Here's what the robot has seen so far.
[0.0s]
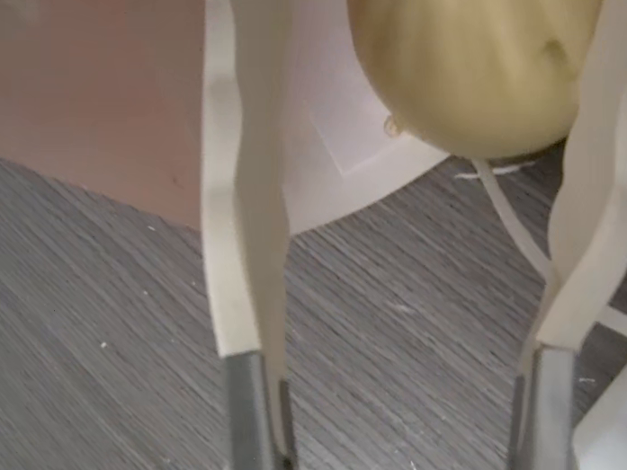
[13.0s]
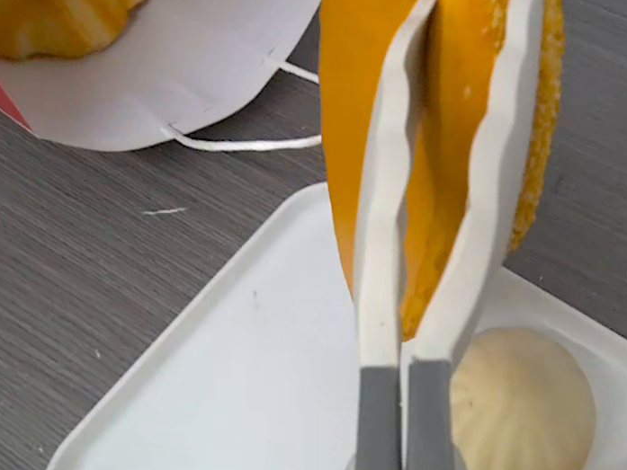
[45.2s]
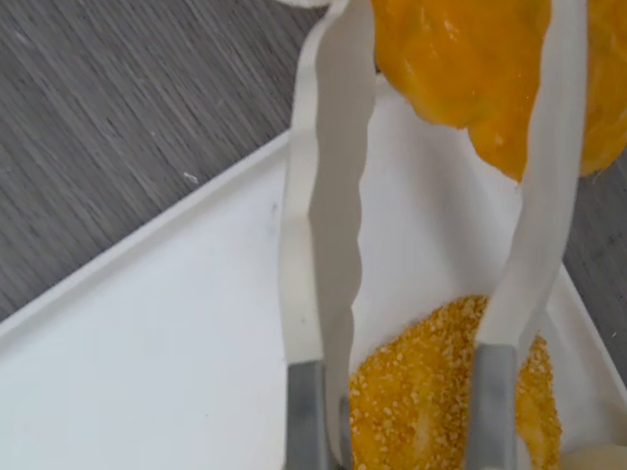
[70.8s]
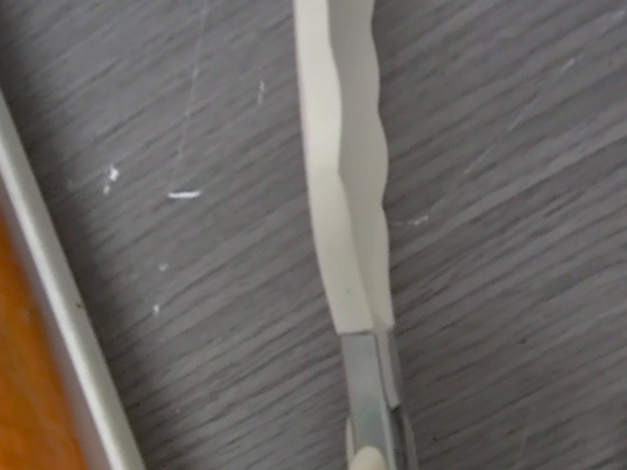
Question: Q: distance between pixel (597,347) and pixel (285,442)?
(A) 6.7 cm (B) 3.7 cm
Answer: A

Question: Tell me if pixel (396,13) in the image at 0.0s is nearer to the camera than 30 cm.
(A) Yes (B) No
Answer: A

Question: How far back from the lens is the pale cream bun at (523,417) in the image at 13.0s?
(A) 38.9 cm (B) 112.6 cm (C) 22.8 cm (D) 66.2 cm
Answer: C

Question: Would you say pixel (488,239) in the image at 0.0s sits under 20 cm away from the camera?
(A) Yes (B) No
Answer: A

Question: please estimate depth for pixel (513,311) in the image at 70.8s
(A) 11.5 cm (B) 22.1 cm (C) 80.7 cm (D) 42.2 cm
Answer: A

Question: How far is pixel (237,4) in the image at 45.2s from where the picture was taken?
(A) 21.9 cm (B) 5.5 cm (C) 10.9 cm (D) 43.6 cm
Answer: A

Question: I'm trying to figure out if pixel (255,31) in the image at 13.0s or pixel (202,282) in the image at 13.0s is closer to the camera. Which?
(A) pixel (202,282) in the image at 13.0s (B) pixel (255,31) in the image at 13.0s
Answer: A

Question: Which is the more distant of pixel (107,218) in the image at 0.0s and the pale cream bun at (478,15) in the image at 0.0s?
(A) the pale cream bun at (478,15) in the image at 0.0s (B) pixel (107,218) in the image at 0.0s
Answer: B

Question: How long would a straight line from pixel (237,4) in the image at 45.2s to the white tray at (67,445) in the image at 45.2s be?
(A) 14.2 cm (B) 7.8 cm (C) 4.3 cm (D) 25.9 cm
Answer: A

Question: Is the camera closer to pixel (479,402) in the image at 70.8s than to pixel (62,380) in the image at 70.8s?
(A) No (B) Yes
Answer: B

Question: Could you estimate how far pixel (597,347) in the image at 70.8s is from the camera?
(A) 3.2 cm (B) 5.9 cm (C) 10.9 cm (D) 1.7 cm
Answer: C

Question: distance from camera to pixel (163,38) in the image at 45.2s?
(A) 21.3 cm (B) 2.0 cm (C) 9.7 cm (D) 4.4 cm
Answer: A

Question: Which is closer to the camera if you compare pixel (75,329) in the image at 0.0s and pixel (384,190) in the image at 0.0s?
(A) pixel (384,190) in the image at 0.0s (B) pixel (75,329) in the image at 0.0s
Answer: A

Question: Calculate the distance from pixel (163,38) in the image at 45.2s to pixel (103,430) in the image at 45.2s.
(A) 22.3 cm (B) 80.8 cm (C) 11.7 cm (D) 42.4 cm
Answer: C

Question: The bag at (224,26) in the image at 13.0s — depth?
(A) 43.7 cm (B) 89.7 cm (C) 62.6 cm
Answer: A

